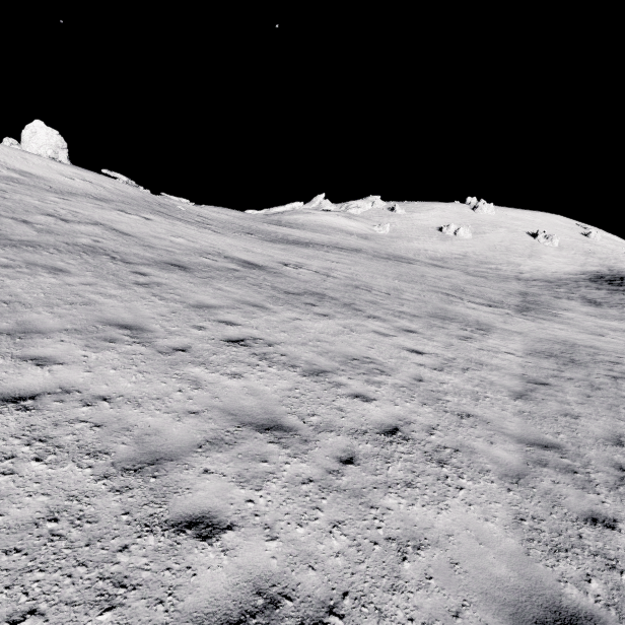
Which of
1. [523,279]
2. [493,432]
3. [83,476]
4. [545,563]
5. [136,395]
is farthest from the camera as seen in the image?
[523,279]

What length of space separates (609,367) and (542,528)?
40.6 feet

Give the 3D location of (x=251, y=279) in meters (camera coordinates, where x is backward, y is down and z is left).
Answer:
(-13.49, -1.37, 2.54)

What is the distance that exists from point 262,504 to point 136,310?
6179 millimetres

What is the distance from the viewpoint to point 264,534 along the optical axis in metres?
3.61

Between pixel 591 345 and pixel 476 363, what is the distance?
10.4 m

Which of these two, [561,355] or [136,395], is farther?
[561,355]

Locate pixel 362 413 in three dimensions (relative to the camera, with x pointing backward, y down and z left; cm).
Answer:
(-640, 199, -99)

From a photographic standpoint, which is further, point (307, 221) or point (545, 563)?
point (307, 221)

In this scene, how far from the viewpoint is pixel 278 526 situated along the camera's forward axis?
3.74 meters

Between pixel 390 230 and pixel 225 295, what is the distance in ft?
243

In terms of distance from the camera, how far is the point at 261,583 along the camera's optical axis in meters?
3.13

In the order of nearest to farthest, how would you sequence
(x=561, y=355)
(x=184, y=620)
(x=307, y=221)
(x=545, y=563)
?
(x=184, y=620), (x=545, y=563), (x=561, y=355), (x=307, y=221)

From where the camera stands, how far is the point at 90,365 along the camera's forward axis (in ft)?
18.7

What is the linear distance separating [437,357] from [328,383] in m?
4.80

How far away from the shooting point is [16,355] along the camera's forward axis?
5.46m

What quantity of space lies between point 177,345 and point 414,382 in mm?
5778

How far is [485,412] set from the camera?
7.63m

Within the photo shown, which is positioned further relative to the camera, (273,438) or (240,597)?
(273,438)

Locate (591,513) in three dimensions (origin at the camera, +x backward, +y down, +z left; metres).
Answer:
(-5.06, 3.16, -4.37)

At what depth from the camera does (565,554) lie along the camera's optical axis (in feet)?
13.9

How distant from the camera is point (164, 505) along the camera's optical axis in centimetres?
366

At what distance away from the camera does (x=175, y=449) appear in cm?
445
